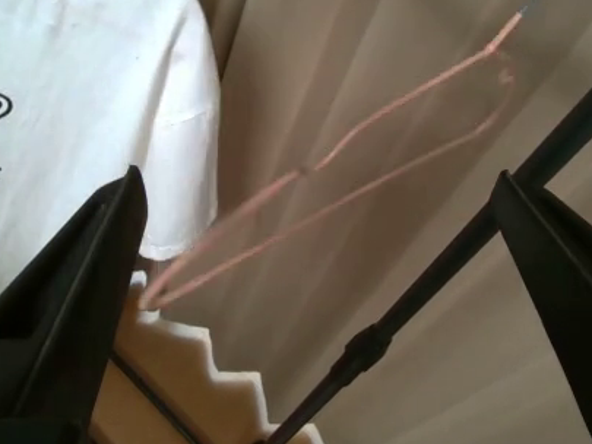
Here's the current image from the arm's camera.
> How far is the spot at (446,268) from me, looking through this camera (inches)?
Close to 14.4 in.
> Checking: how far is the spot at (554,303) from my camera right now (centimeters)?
Depth: 13.1 cm.
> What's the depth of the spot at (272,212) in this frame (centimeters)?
Looks like 85.3 cm.
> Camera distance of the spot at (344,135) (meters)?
Looks like 0.680 m.
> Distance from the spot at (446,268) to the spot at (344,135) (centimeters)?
I get 35.7 cm.
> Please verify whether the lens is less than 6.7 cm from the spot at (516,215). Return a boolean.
false
